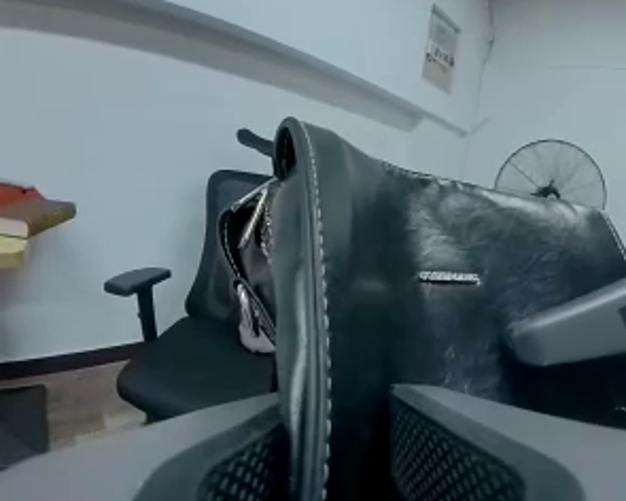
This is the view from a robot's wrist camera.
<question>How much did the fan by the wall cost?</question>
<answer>Can't tell from the photo</answer>
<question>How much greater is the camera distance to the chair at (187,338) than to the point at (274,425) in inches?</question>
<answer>31.2 inches.</answer>
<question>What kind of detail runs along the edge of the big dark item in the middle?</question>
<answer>A line of light stitching</answer>
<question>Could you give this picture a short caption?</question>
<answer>Black bag held up near an office chair</answer>
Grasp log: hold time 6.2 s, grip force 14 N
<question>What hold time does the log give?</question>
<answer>The log gives a hold time of 6.2 s.</answer>
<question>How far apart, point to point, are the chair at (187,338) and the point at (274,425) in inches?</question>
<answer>34.9 inches.</answer>
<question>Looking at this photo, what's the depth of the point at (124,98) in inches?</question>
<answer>40.2 inches.</answer>
